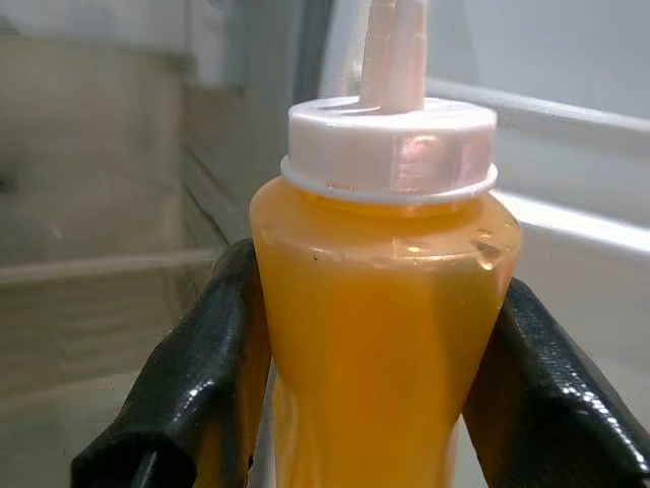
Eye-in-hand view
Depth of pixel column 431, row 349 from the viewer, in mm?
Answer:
Approx. 62 mm
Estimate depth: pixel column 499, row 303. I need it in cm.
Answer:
Approx. 6.5 cm
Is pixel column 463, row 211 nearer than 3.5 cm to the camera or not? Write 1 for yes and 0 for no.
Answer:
0
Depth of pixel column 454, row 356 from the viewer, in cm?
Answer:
Approx. 6.4 cm
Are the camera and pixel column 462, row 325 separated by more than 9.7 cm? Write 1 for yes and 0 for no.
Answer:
0
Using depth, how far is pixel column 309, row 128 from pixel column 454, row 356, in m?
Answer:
Approx. 0.042 m
